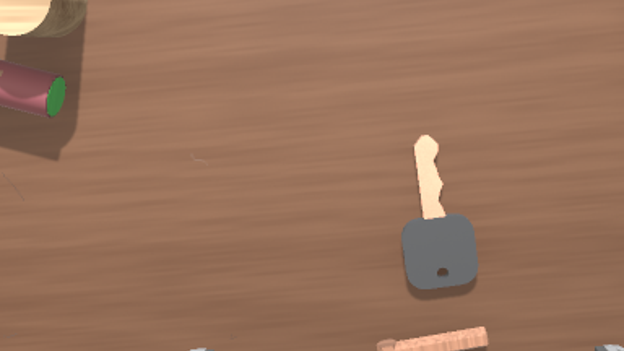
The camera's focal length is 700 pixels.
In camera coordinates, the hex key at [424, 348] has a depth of 23.5 cm.
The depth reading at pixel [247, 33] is 22.6 cm.
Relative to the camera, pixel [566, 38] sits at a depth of 22.1 cm.
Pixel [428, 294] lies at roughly 23.8 cm from the camera.
